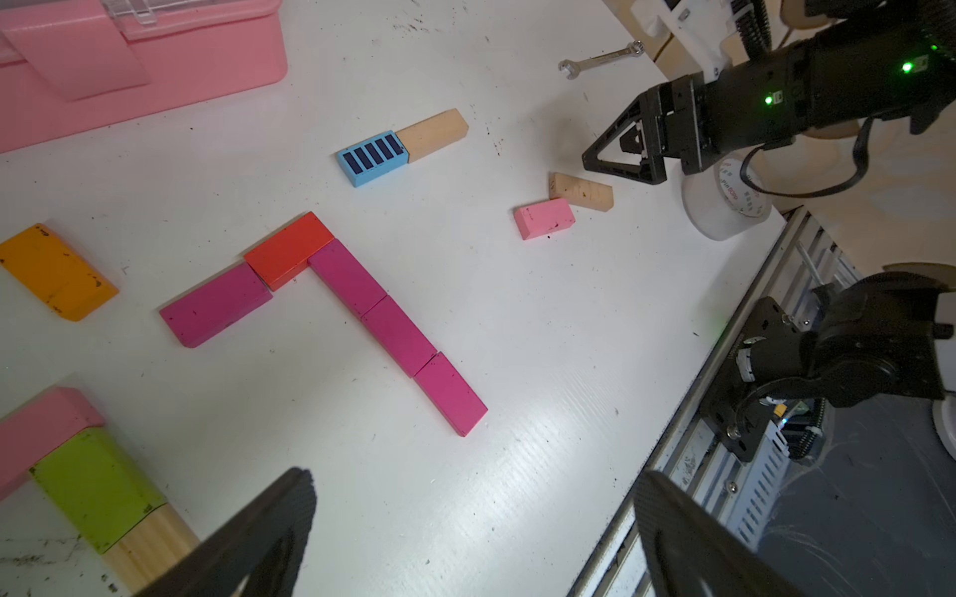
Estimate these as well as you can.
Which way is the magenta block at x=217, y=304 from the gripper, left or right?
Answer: left
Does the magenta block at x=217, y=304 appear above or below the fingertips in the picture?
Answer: above
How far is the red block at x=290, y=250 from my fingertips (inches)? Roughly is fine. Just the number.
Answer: 9
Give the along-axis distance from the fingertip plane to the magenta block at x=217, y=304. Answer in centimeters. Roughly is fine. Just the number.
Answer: 14
